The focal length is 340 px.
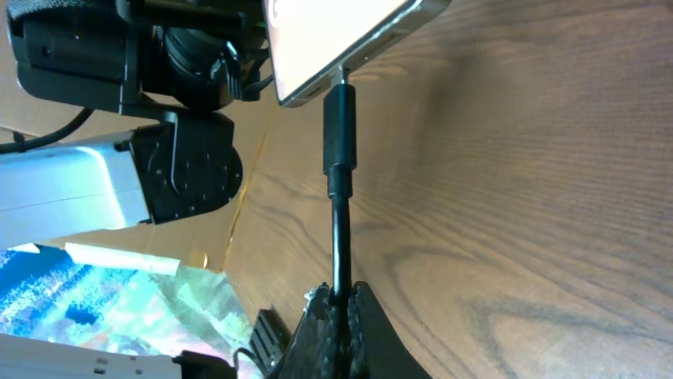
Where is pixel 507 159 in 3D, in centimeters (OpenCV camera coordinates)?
(13.6, -2.2, 26.5)

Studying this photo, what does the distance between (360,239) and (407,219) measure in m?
0.077

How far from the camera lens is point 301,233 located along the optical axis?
529mm

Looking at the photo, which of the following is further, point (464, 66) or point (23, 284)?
point (23, 284)

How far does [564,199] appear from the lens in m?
0.223

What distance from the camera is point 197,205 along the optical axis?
219mm

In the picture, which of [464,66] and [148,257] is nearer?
[464,66]

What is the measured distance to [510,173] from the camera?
0.854 feet

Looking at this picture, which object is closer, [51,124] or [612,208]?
[612,208]

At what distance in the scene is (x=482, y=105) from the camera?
300 millimetres

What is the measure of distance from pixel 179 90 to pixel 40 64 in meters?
0.068

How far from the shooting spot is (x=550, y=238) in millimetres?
223

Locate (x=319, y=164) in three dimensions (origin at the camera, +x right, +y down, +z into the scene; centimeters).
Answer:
(-2.2, -3.6, 54.0)

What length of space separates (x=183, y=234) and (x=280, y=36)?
0.795 meters

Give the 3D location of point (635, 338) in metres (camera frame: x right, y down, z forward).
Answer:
(0.157, 0.078, 0.175)

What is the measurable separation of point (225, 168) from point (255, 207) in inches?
21.39

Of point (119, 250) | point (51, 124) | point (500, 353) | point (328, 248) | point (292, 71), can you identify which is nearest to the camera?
point (292, 71)

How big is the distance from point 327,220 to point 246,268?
0.305 meters

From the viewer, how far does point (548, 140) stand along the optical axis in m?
0.242

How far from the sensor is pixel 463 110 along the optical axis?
31.8 centimetres

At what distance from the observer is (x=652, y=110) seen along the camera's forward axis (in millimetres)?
196

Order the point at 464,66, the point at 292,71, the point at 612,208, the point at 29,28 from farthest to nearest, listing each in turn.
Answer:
the point at 464,66 → the point at 612,208 → the point at 29,28 → the point at 292,71

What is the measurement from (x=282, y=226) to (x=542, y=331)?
44.3 cm
